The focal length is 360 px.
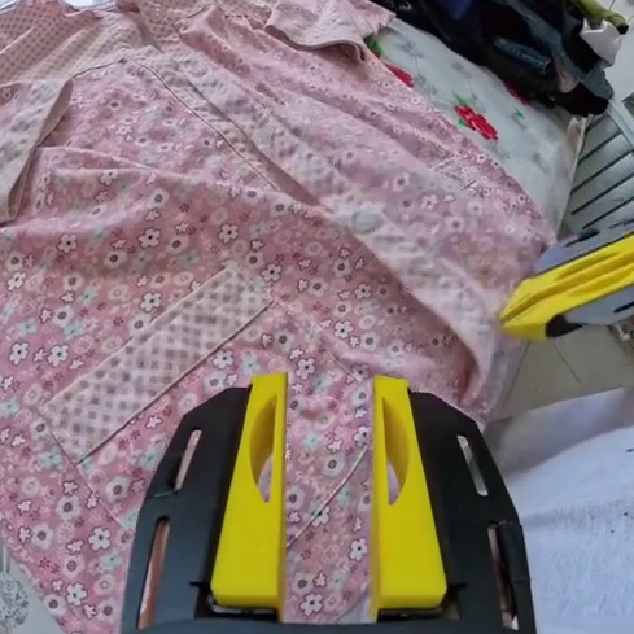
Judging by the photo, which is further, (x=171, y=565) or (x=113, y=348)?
(x=113, y=348)

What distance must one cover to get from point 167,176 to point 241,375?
17.1 cm

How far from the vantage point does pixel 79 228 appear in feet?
0.824

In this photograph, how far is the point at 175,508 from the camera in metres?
0.070

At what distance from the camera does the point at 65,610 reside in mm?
156

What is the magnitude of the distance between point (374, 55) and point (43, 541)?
0.747 metres

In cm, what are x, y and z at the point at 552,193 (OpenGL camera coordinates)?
(43.9, 25.2, -59.3)

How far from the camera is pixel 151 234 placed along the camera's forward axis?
27.4 centimetres

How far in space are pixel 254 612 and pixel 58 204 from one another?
33.4 centimetres

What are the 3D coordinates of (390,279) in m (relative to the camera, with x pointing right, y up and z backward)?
(0.068, 0.036, -0.336)

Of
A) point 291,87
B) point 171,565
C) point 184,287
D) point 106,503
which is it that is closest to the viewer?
point 171,565

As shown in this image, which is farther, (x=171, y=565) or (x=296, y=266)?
(x=296, y=266)

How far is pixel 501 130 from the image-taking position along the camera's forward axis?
0.610 metres

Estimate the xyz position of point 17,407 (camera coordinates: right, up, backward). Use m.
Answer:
(-0.214, -0.054, -0.203)

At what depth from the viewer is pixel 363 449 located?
0.264 m

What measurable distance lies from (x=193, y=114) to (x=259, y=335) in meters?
0.257

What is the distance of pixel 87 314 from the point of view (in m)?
0.249

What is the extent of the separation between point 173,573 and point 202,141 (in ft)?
1.231

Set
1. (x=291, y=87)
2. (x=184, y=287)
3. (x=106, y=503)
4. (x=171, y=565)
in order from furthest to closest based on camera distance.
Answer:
(x=291, y=87)
(x=184, y=287)
(x=106, y=503)
(x=171, y=565)

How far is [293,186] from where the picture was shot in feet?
1.140

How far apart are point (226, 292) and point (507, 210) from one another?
401 millimetres

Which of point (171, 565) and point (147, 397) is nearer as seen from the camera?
point (171, 565)

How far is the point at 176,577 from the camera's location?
0.056 metres
